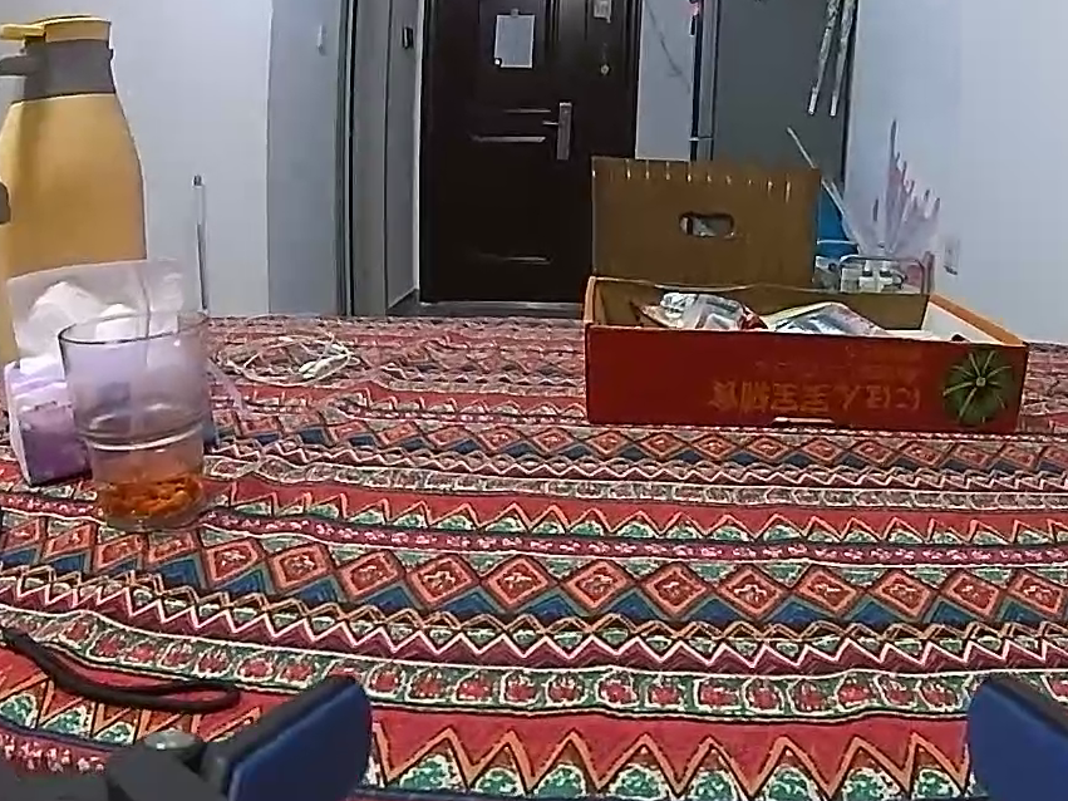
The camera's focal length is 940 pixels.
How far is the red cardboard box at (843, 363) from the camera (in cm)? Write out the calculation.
Physical size ≈ 32.4 cm
Opposite edges: (585, 349), (1025, 373)
Apparent size = sqrt((1025 - 585)^2 + (373 - 349)^2) = 441 px
Depth = focal length * physical size / apparent size = 940 * 32.4 / 441 = 69.1 cm
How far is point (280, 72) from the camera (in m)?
2.773
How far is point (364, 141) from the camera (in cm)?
401.7
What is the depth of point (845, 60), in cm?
318.4
